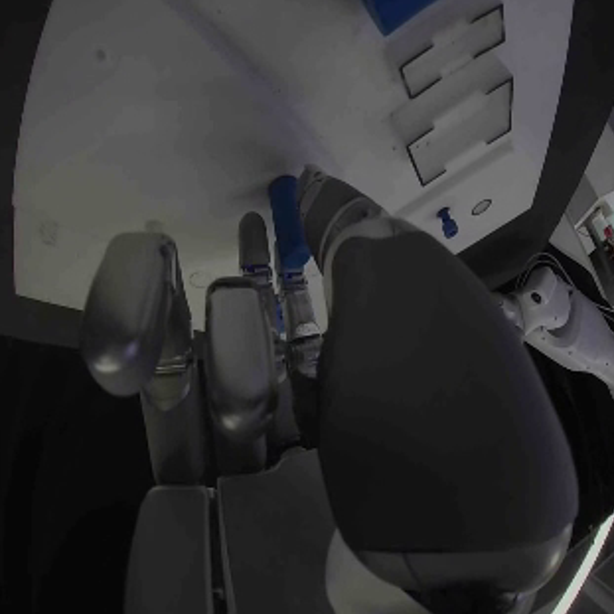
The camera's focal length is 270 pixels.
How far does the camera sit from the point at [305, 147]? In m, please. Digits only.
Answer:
0.12
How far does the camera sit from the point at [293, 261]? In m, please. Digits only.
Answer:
0.13
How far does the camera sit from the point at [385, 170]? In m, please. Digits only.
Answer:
0.16
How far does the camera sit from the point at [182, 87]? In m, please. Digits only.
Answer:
0.08
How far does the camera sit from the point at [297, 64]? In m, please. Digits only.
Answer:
0.09
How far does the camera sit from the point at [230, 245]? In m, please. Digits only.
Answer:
0.17
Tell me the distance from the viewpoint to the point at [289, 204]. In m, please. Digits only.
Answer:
0.13
